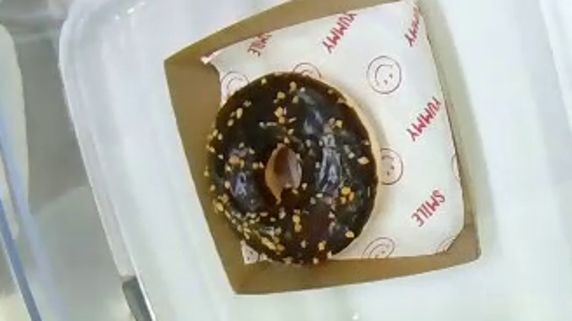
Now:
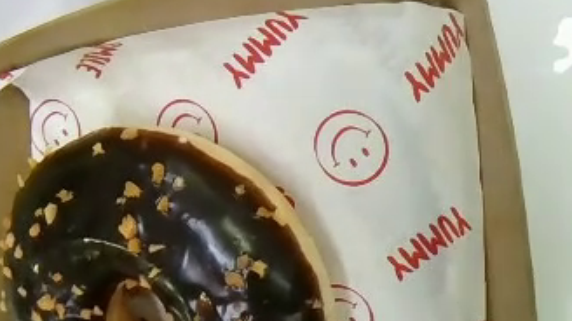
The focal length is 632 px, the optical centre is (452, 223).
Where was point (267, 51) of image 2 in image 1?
[341, 33]
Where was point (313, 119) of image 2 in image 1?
[365, 63]
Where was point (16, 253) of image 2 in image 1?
[219, 137]
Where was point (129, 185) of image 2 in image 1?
[280, 93]
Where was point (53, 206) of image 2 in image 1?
[240, 109]
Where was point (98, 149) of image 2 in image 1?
[264, 81]
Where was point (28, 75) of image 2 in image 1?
[221, 55]
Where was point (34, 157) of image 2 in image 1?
[222, 101]
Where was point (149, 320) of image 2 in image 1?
[286, 170]
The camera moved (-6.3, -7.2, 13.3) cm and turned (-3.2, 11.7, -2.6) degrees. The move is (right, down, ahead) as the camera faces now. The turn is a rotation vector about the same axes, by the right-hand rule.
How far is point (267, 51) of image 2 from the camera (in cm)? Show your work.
Match in image 1: (341, 33)
Lens distortion: too large to triangulate
Depth ≈ 13.5 cm
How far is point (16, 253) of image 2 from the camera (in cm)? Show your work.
Match in image 1: (219, 137)
Lens distortion: too large to triangulate
Depth ≈ 12.9 cm
